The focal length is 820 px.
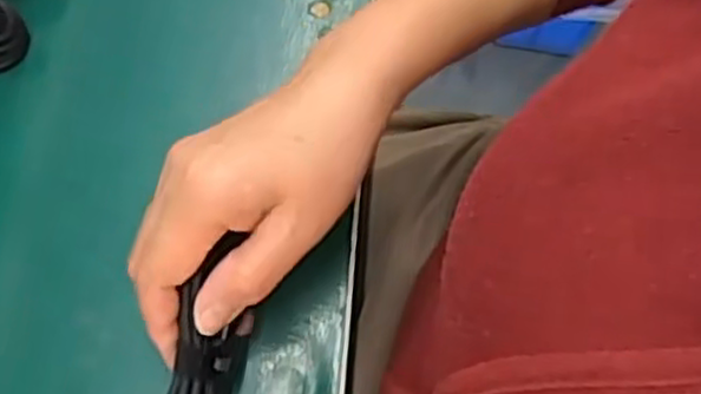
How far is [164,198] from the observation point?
12.50 inches

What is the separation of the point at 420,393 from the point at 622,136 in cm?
17.5

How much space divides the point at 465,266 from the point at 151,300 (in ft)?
0.41

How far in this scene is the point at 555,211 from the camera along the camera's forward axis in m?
0.25

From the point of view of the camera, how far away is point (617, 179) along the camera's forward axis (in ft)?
0.79

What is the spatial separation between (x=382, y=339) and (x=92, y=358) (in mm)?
156

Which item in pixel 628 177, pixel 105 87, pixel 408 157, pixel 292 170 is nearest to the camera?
pixel 628 177

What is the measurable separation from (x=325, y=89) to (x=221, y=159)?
2.17 inches

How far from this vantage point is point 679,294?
225 mm

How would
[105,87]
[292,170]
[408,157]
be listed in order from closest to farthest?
[292,170], [105,87], [408,157]

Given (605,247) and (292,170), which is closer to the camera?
(605,247)

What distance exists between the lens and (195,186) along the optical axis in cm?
30.7

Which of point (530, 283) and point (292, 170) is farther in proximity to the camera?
point (292, 170)

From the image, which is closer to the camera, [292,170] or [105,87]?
[292,170]

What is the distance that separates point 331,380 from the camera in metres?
0.38

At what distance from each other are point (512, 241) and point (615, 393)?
0.05m

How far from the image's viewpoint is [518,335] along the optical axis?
0.25 m

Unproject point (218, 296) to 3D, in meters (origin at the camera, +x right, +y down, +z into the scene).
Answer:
(-0.051, 0.038, 0.319)

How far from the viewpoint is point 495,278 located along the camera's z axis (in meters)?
0.26

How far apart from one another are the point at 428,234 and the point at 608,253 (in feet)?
0.81

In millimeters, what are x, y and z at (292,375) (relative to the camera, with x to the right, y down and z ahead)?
(-27, 80, 384)

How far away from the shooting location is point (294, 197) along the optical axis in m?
0.32

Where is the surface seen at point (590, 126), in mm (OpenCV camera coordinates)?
(71, -21, 250)
